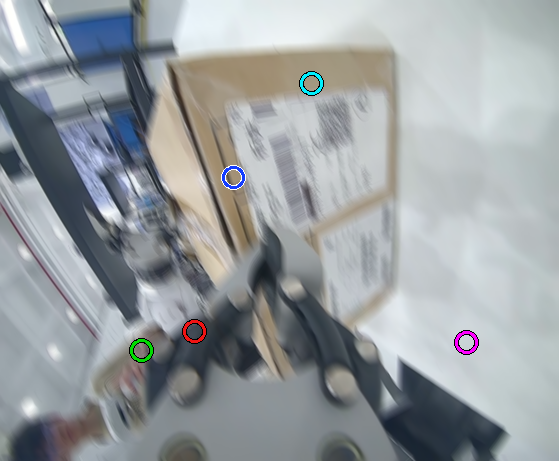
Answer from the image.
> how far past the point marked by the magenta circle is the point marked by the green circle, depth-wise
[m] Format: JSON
{"value_m": 0.592}
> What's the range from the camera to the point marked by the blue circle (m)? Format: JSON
{"value_m": 0.112}
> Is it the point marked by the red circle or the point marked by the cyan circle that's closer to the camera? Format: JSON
{"value": "point marked by the red circle"}
